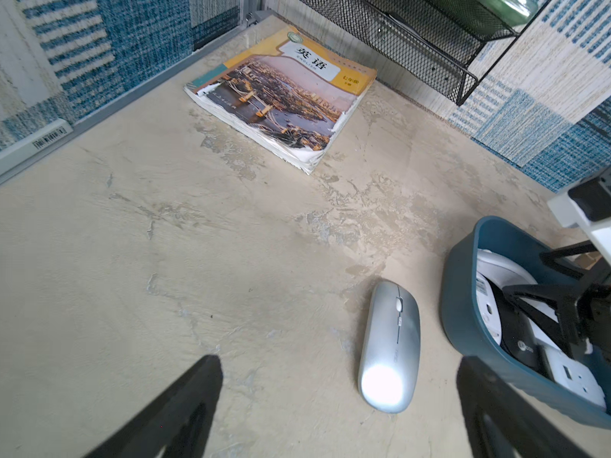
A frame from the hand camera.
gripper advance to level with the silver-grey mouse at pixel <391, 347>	3.7 inches.
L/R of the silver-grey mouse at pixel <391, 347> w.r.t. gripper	Right.
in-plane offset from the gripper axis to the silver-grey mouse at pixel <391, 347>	Right 1.7 inches, down 4.2 inches.
